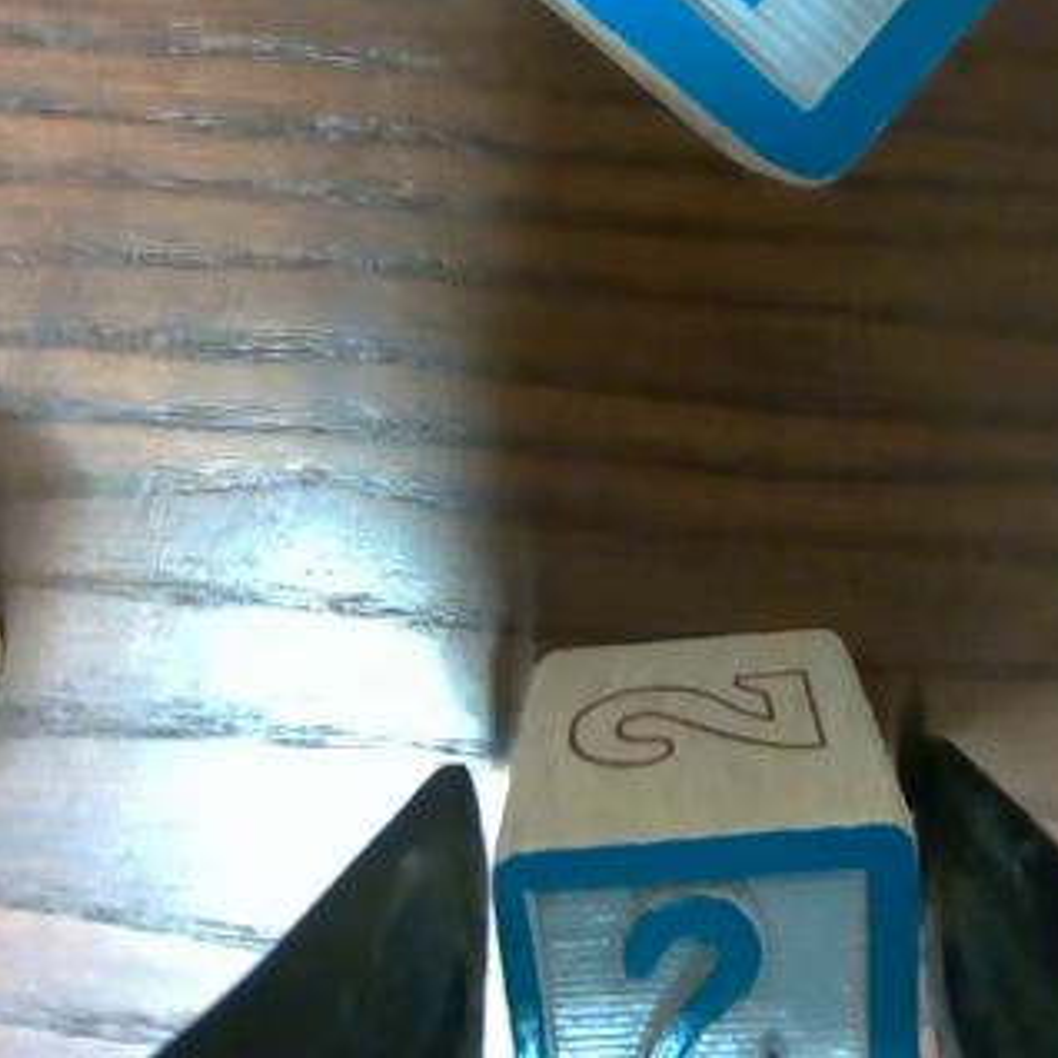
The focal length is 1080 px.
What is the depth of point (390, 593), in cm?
10.1
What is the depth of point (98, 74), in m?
0.087
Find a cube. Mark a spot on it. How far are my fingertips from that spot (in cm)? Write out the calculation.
Where the fingertips would meet: at (666, 850), depth: about 9.5 cm
Cube: at (703, 873), depth: about 7.3 cm
Ahead = object depth - fingertip depth = 7.3 - 9.5 = -2.2 cm
Right of the fingertips: about 0.3 cm
Down from the fingertips: about -0.6 cm
Distance = sqrt(ahead^2 + right^2 + down^2) = sqrt((-2.2)^2 + 0.3^2 + (-0.6)^2) = 2.3 cm
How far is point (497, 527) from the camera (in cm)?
9.9
